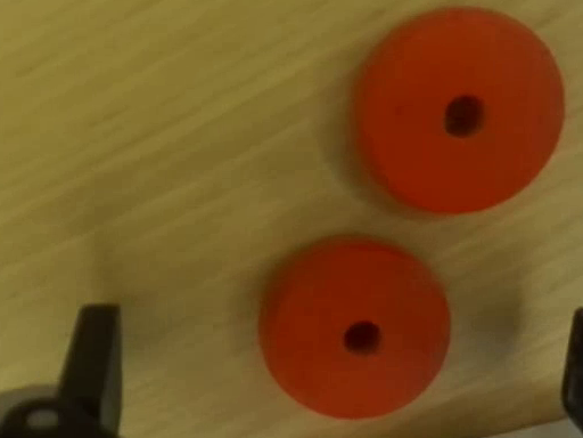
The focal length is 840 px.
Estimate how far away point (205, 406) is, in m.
0.175
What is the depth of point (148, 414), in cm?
17.4
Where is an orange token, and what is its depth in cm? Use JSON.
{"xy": [355, 375], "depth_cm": 16.2}
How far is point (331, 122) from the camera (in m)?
0.157
